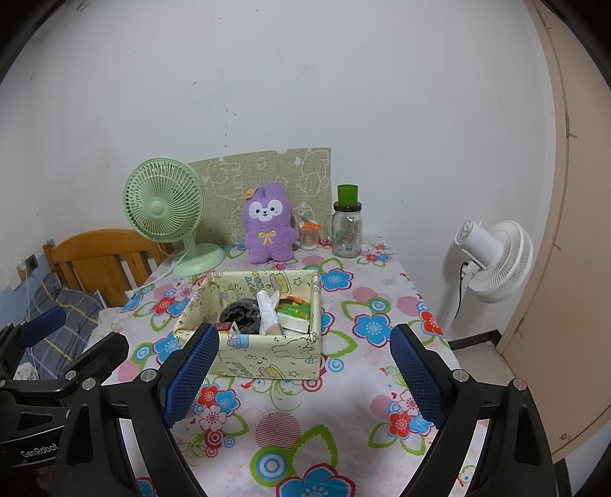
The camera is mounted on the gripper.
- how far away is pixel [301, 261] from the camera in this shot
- 62.1 cm
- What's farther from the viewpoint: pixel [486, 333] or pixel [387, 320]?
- pixel [486, 333]
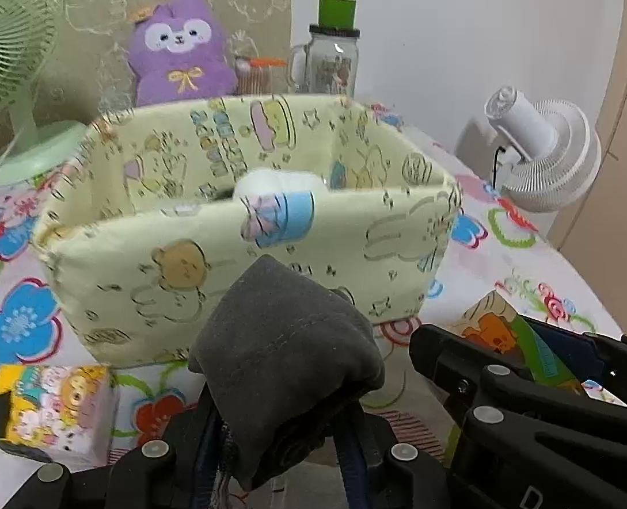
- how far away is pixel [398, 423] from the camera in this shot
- 16.9 cm
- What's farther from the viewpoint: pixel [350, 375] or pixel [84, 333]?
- pixel [84, 333]
